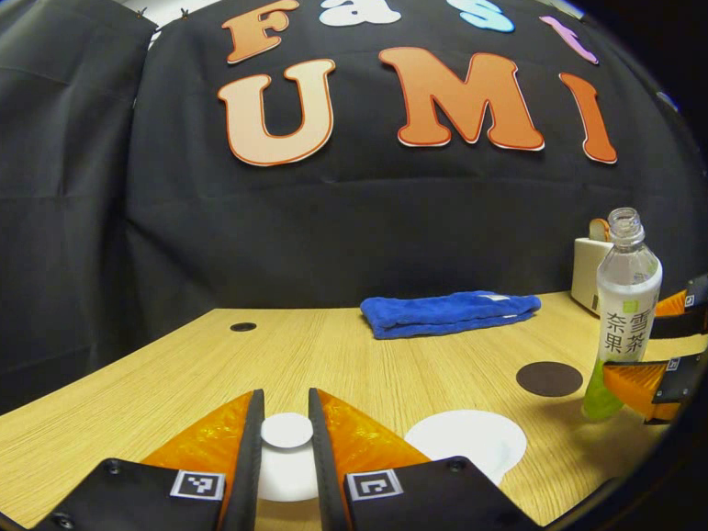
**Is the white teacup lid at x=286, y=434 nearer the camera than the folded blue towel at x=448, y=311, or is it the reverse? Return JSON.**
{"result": "white teacup lid"}

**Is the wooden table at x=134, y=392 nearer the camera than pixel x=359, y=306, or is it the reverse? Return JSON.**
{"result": "wooden table at x=134, y=392"}

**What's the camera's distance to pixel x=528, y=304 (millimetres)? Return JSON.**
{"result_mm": 528}

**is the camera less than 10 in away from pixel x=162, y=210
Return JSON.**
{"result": false}

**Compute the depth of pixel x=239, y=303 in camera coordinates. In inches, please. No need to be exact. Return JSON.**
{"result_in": 27}

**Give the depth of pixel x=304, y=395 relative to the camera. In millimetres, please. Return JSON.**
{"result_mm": 328}

